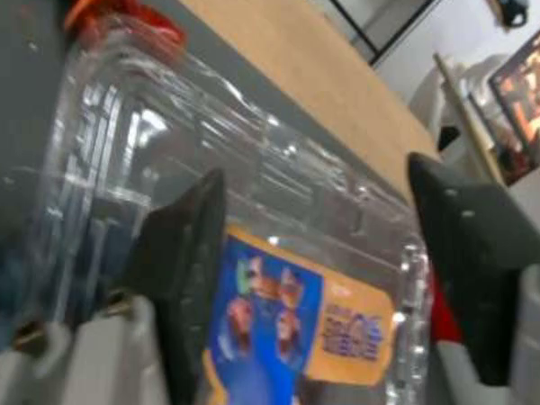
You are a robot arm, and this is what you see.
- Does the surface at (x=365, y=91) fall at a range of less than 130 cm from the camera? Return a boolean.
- true
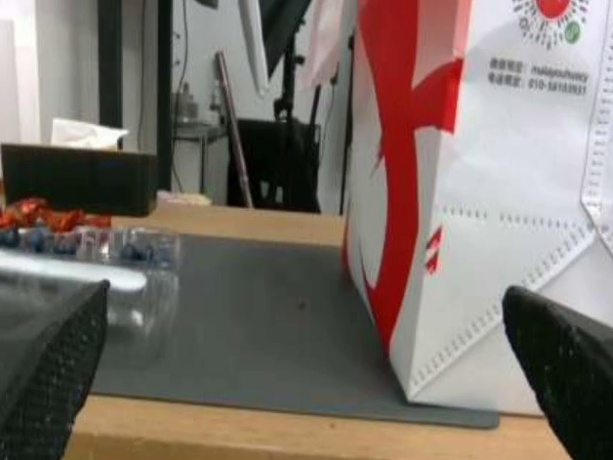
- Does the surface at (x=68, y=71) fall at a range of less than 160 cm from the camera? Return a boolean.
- true
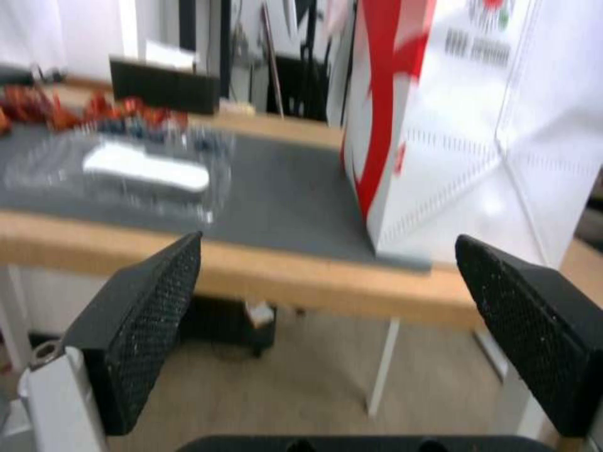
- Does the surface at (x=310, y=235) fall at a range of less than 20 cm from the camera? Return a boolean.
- false
